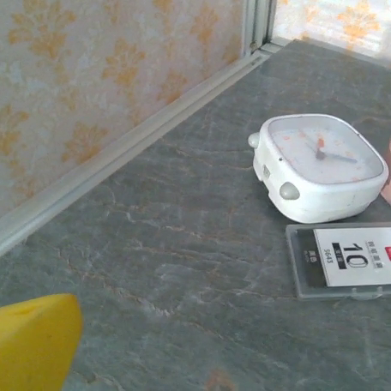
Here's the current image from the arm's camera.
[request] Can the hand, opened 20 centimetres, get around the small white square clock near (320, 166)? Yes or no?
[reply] Yes
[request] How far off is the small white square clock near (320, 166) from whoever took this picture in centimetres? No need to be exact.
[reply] Approx. 26 centimetres
